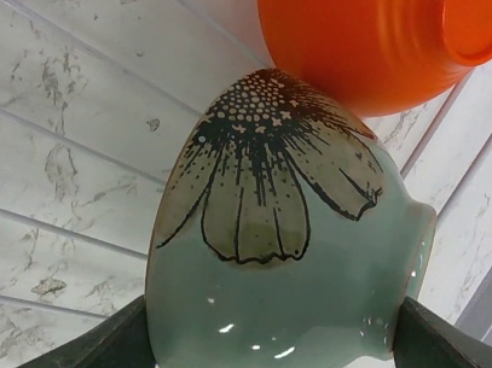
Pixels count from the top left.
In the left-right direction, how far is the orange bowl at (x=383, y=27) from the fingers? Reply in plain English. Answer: The left/right displacement of the orange bowl relative to the tool tip is 1.4 inches to the right.
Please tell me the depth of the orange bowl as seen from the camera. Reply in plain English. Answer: From the look of it, the orange bowl is 6.0 inches from the camera.
